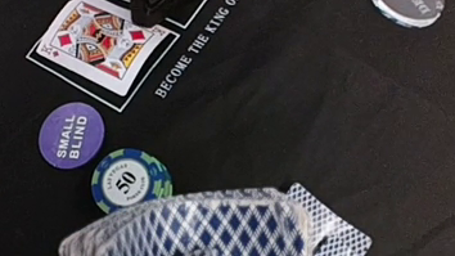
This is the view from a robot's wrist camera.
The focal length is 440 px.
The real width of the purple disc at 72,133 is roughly 5 cm.
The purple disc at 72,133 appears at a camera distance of 28 cm.
